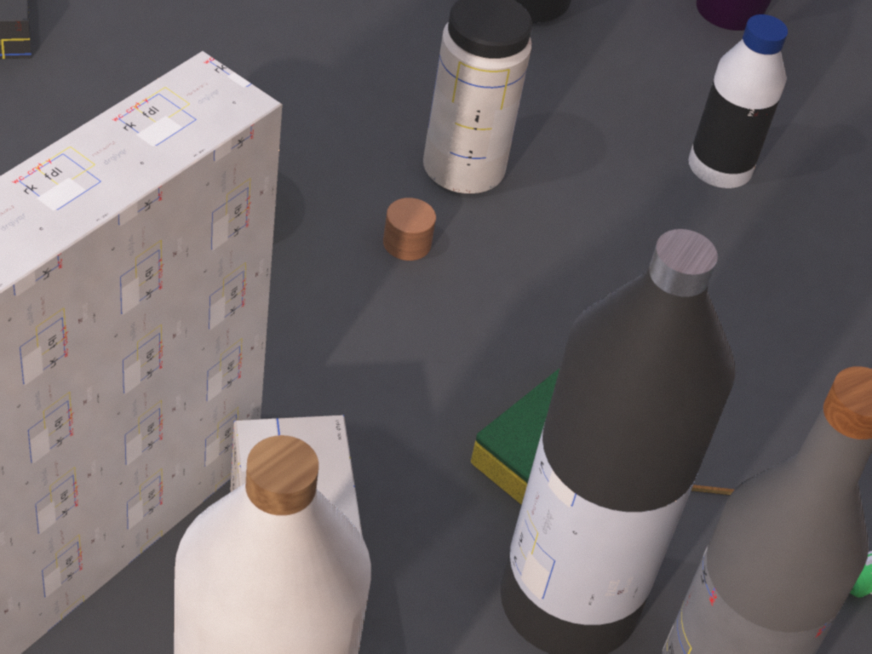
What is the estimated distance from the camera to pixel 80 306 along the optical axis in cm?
81.2

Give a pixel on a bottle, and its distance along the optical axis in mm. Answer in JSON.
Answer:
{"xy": [619, 453], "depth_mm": 862}

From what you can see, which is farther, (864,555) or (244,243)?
(244,243)

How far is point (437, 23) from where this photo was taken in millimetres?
1395

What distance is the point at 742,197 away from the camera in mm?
1300

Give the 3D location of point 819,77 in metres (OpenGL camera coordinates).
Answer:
(0.321, 0.209, -1.409)

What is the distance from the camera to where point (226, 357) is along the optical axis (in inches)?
38.11

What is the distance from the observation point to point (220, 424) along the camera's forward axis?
1.012 m

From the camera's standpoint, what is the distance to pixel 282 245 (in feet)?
3.963

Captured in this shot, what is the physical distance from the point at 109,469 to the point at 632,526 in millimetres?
289

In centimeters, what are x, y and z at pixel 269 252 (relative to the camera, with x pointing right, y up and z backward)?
(-9.3, 4.2, -93.7)

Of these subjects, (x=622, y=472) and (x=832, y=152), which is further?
(x=832, y=152)

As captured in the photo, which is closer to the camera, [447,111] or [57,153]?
[57,153]

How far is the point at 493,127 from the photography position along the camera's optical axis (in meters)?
1.211

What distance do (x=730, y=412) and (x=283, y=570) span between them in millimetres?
518

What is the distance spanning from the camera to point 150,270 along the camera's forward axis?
0.845m

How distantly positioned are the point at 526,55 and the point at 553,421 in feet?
1.220

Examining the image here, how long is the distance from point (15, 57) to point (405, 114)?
0.305 m
